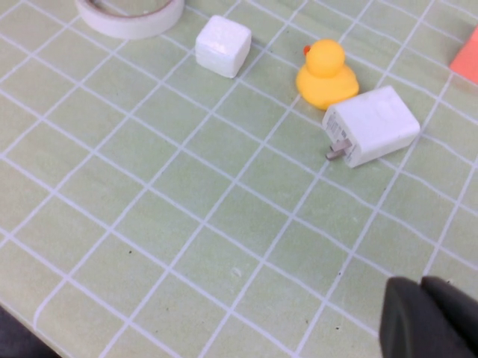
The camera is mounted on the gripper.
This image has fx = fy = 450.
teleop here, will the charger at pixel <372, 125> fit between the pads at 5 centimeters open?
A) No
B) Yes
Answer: A
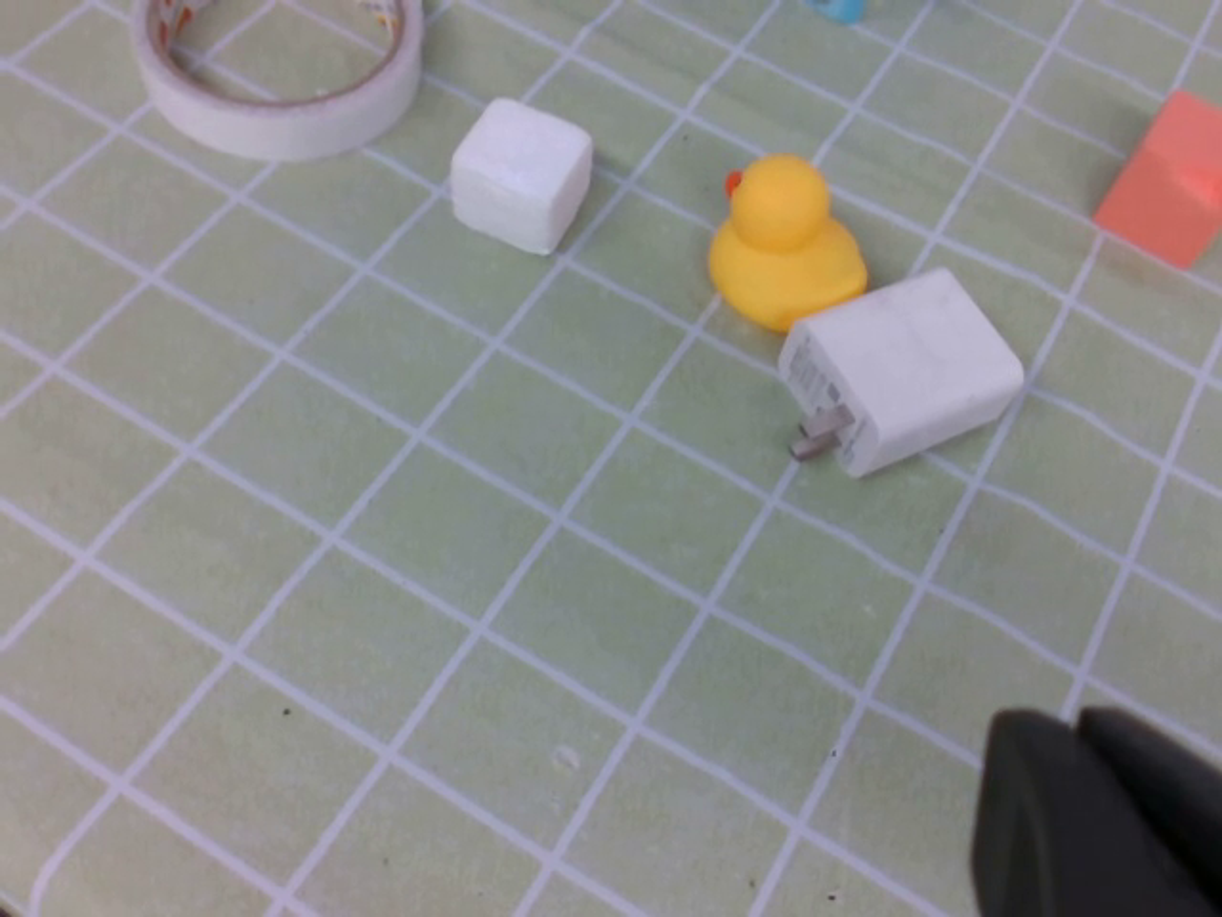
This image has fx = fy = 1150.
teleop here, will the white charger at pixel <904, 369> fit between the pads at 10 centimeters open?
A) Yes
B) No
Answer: A
